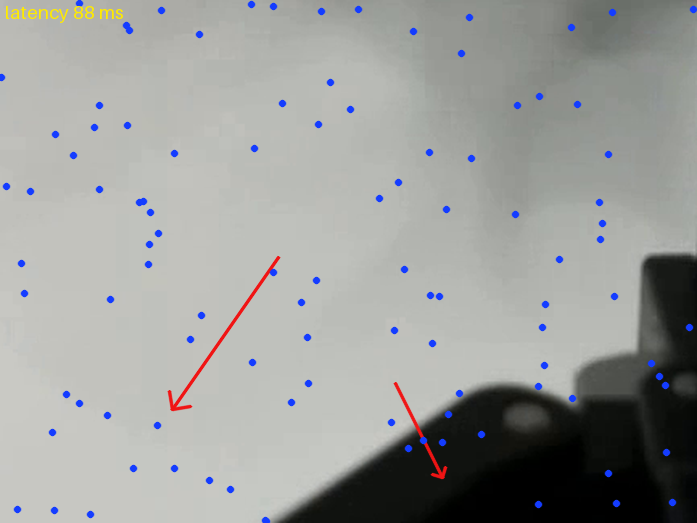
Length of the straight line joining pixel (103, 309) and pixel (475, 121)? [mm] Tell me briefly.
The 3D distance between pixel (103, 309) and pixel (475, 121) comes to 118 millimetres.

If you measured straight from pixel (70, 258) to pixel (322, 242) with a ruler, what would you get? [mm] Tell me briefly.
Straight-line distance, pixel (70, 258) to pixel (322, 242): 66 millimetres.

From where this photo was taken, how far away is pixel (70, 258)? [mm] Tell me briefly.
The depth of pixel (70, 258) is 309 millimetres.

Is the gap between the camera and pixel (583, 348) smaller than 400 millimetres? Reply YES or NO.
YES.

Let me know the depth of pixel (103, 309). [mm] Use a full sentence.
The estimated depth of pixel (103, 309) from the camera is 319 millimetres.

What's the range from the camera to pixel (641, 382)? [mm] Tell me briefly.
The camera is separated from pixel (641, 382) by 127 millimetres.

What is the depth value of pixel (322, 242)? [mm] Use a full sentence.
From the look of it, pixel (322, 242) is 289 millimetres from the camera.

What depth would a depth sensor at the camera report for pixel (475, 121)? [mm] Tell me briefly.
The distance from the camera to pixel (475, 121) is 257 millimetres.

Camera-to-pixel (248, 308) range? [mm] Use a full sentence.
The estimated depth of pixel (248, 308) from the camera is 309 millimetres.

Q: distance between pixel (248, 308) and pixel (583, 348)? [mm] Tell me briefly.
The estimated distance from pixel (583, 348) to pixel (248, 308) is 86 millimetres.

